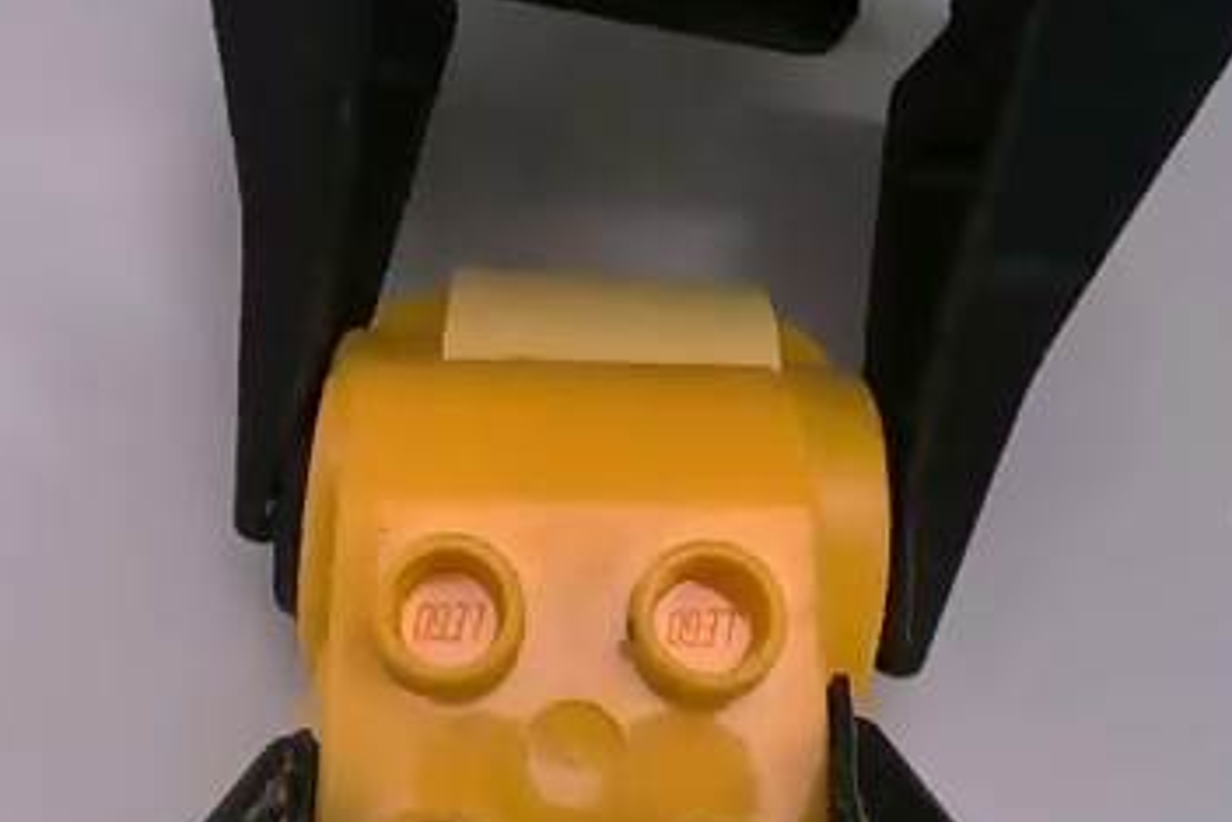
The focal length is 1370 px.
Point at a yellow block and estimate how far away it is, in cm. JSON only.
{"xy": [596, 522], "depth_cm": 9.1}
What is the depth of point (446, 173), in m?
0.187
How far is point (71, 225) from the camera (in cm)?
17.9
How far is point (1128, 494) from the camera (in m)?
0.167
